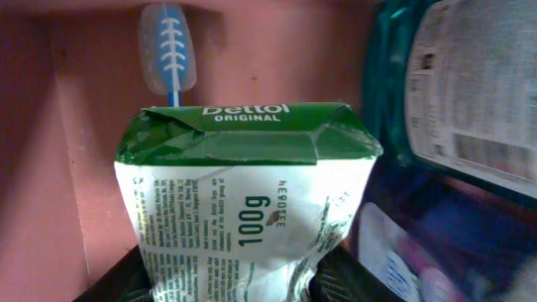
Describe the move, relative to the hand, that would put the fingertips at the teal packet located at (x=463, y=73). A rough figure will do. 0.07 meters to the right, 0.05 meters up, 0.02 meters forward.
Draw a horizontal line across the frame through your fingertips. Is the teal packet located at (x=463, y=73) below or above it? Above.
